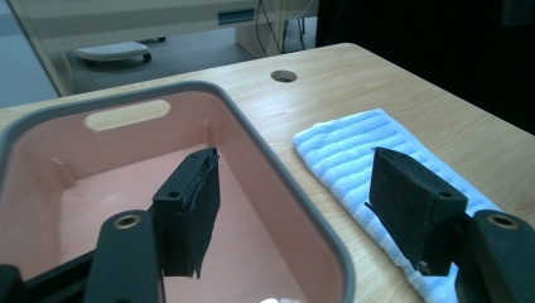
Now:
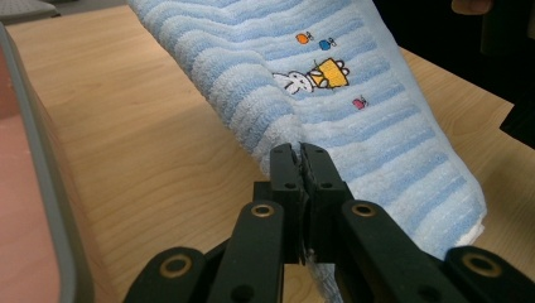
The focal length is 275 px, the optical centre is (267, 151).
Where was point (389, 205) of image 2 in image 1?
hidden
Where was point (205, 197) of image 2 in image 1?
[339, 218]
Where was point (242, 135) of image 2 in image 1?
hidden
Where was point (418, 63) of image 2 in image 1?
[497, 124]
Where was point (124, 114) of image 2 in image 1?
hidden
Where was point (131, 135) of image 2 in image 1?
hidden
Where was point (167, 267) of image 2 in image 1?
on the gripper
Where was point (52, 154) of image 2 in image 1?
[291, 178]
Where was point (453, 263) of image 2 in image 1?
on the gripper
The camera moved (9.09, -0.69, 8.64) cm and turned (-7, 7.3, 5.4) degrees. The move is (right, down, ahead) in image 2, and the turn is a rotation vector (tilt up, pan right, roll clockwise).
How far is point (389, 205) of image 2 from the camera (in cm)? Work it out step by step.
Same point in image 1: hidden, so can't triangulate
Depth by eye ≈ 16.4 cm
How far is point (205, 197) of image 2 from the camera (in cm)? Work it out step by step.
Same point in image 1: (339, 218)
Lens distortion: small
Corrected for the turn = (339, 218) rotated by (7, -7.3, -5.4) degrees = (306, 177)
Disparity in x = 306 − 205 = 101 px
Pixels from centre = 306 − 267 = 39 px
Depth = (focal length × move right − pixels from centre × move ahead) / disparity = (275 × 9.09 − 39 × 8.64) / 101 = (2499.75 − 336.96) / 101 = 2162.79 / 101 = 21.4 cm
